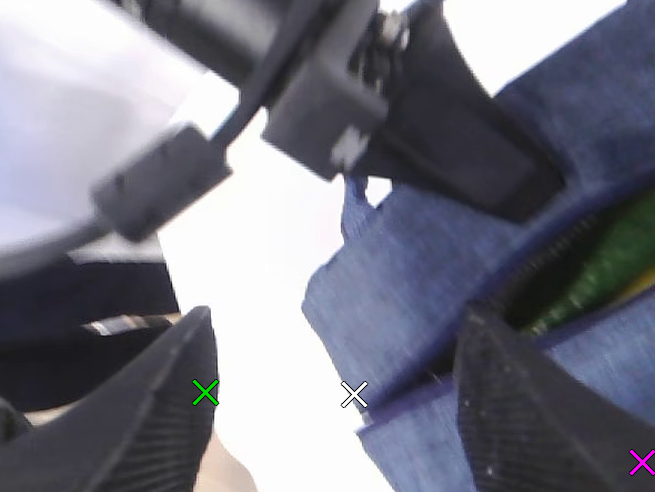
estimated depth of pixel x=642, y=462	6.5 cm
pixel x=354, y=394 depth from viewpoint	24.2 cm
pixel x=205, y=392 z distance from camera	11.0 cm
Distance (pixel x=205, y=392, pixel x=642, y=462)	7.6 cm
